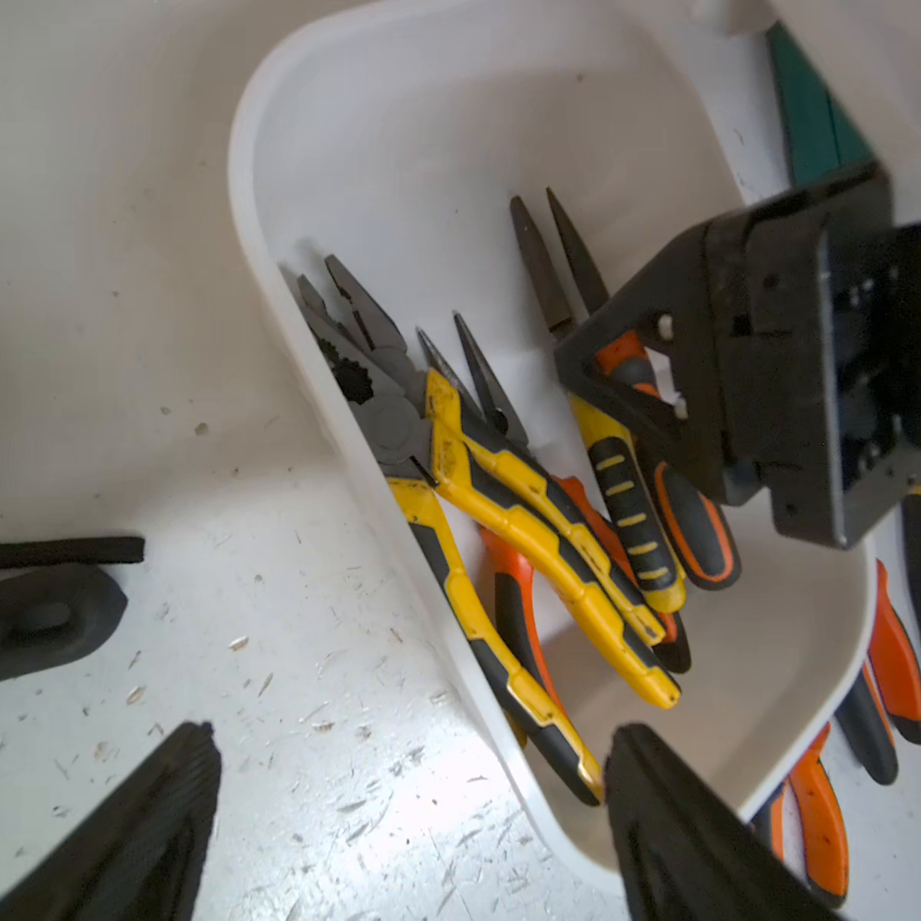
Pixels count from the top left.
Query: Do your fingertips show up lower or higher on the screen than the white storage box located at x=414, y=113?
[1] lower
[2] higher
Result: 1
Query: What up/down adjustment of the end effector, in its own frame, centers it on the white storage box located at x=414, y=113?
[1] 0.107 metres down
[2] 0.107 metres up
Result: 2
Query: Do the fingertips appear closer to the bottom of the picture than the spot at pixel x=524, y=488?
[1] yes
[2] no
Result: 1
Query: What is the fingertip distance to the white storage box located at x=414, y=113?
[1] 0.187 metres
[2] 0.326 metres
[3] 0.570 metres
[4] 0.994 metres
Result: 1
